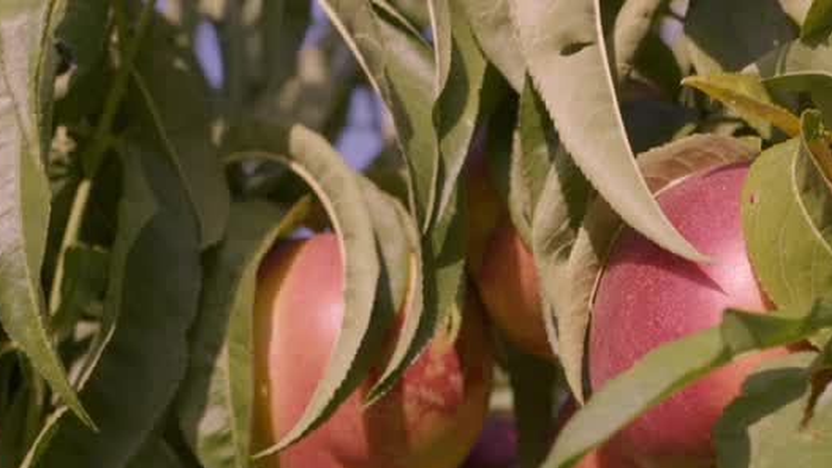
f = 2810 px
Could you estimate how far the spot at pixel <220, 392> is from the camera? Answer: 729 mm
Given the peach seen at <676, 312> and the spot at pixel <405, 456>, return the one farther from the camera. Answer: The spot at pixel <405, 456>
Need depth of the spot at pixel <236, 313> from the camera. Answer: 734 mm
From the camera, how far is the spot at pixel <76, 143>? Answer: 756 mm
